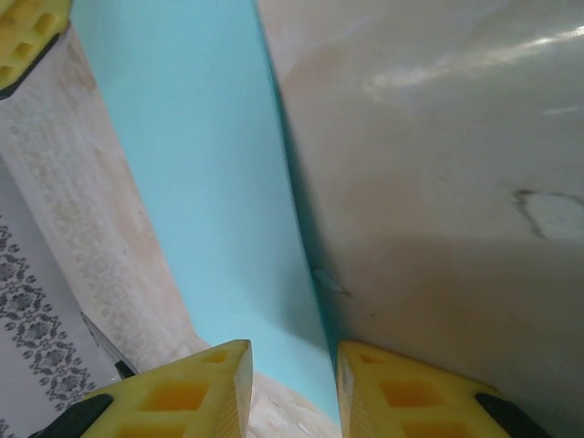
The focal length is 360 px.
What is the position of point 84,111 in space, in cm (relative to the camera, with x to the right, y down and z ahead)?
(-9.8, -5.3, 16.8)

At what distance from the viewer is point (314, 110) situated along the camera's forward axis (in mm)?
69

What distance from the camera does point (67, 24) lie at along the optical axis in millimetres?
138

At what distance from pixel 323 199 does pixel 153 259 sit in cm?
13.4

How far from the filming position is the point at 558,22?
3.9 cm

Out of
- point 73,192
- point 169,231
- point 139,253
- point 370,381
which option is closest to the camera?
point 370,381

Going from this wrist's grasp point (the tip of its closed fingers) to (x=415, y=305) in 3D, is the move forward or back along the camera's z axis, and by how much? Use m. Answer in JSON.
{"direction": "back", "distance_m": 0.022}

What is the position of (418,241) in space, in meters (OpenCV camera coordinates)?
(0.023, 0.003, 0.064)

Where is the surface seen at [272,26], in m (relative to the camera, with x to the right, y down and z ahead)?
(-0.004, -0.037, 0.067)

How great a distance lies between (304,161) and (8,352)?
0.73 metres

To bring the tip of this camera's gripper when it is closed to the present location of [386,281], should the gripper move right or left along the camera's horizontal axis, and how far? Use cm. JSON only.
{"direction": "right", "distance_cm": 1.9}

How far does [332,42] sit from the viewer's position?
0.197ft

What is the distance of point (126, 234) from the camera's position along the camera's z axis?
20.4cm

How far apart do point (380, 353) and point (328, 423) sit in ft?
0.18

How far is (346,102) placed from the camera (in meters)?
0.06

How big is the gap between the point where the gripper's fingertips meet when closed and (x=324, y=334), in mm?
10

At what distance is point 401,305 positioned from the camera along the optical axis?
74mm

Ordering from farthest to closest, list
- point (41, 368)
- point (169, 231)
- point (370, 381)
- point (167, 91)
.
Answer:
1. point (41, 368)
2. point (169, 231)
3. point (167, 91)
4. point (370, 381)

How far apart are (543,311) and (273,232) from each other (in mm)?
60

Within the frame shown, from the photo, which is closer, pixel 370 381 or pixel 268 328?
pixel 370 381

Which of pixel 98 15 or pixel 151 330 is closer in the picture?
pixel 98 15

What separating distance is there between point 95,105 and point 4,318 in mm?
607

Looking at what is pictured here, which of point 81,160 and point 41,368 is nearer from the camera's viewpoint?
point 81,160

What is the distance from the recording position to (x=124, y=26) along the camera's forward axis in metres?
0.11

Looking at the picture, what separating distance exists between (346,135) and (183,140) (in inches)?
2.41

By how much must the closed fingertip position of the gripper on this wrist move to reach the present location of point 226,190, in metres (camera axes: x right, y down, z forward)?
(-0.019, -0.045, 0.009)

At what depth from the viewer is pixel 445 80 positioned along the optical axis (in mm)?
50
